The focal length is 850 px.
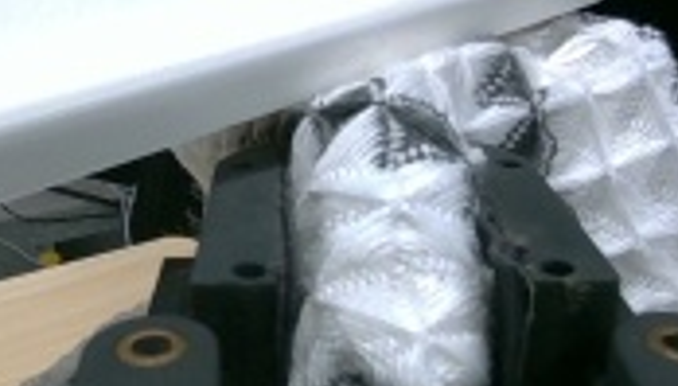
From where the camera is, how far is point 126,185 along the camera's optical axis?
70.00 inches

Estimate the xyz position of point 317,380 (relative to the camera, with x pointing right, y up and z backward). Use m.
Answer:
(-0.002, -0.017, -0.077)

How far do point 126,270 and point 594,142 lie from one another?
553 millimetres

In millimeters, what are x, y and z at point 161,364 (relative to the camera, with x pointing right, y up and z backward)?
(-15, -14, -69)

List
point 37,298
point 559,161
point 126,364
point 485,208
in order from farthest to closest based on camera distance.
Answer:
1. point 37,298
2. point 559,161
3. point 485,208
4. point 126,364

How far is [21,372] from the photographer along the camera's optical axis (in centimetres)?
51.0

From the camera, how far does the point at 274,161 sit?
10.2cm

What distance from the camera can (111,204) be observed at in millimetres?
1952

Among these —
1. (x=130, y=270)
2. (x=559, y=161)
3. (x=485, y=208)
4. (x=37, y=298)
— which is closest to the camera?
(x=485, y=208)

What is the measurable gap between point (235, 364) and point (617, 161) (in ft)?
0.234

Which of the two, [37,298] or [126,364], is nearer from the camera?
[126,364]

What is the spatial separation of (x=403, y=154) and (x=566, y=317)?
25 mm

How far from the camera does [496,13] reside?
124mm

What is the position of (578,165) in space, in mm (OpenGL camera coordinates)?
(34, 4, -124)

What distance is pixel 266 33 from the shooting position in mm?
95

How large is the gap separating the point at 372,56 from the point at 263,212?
0.097ft

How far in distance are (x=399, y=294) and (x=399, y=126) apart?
0.071 feet

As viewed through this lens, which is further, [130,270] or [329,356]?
[130,270]

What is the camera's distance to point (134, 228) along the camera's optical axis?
171.6 centimetres

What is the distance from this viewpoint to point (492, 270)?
85mm

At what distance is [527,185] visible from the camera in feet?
0.309
